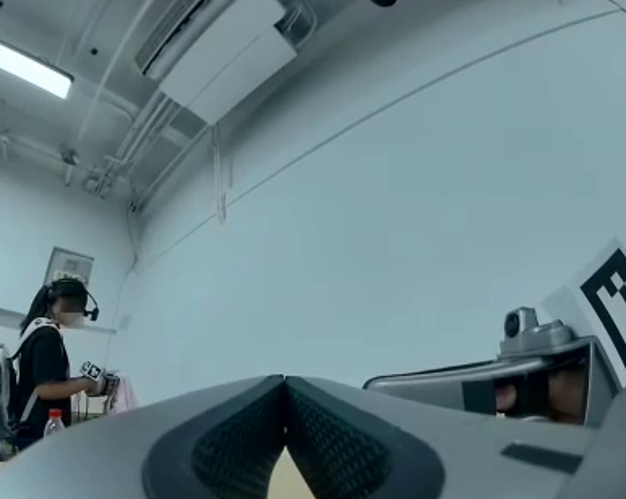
Comparing point (406,141) with point (232,281), the nearer to the camera is point (406,141).
Between point (411,303) and point (239,132), the object deeper in the scene is point (239,132).
In this image, the depth of point (73,232) is roughly 1.9 m.
Between point (407,281) and point (145,360), the more distant from the lens is point (145,360).
Straight-line distance, point (406,141) to point (73,232): 3.1 m.
The straight-line distance between point (239,132) and point (407,281) is 1.8 m.
